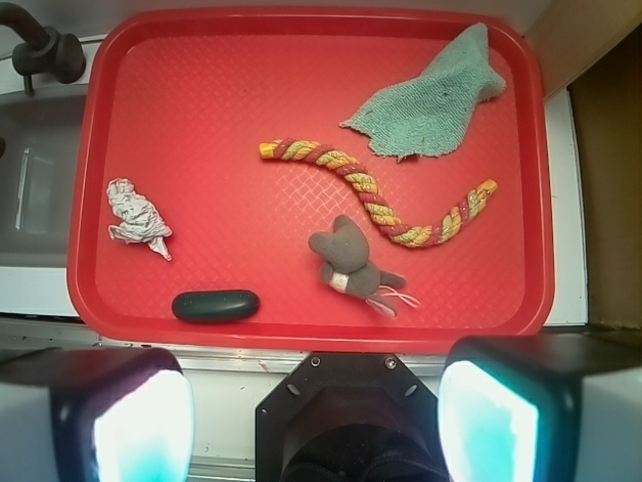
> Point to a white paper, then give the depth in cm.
136,218, 26.3 cm
